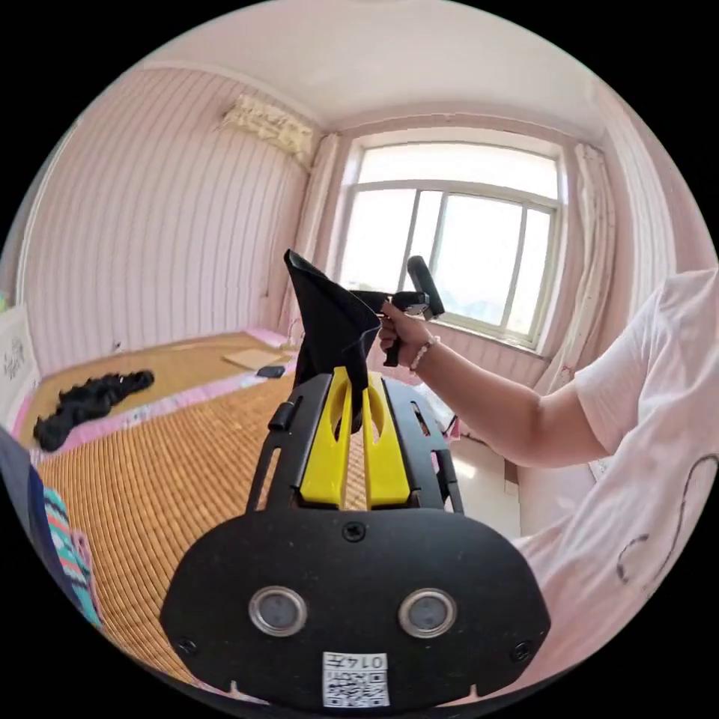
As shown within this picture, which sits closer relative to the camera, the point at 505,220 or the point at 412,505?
the point at 412,505

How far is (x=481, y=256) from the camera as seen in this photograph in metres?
1.597

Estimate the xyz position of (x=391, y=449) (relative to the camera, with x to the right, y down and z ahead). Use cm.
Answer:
(1.1, 3.2, 7.7)

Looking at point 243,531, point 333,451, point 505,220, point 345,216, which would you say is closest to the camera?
point 243,531

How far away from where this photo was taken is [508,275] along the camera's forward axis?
1554 mm

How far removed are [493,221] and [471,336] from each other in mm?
1126

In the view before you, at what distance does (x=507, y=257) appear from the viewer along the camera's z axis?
150.0 cm

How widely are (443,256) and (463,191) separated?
2.284 feet

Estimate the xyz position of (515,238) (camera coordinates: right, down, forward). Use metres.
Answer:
(1.386, -1.160, 1.400)

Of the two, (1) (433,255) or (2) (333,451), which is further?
(1) (433,255)

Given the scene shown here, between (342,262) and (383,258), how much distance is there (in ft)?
1.354

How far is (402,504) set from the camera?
61 millimetres

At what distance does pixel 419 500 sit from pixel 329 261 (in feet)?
7.071

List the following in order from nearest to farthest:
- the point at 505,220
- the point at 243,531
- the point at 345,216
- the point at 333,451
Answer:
the point at 243,531, the point at 333,451, the point at 505,220, the point at 345,216

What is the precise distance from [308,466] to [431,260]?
82.36 inches

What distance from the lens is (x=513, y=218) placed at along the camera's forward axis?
1330 millimetres

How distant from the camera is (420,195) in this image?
1.580 meters

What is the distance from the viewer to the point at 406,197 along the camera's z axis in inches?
64.24

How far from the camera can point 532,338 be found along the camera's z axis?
63.71 inches

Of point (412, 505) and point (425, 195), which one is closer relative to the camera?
point (412, 505)

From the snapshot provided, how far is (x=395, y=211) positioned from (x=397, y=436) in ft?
7.466

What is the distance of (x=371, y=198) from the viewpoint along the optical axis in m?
1.739

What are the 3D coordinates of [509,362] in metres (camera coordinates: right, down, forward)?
(1.297, -0.036, 1.604)
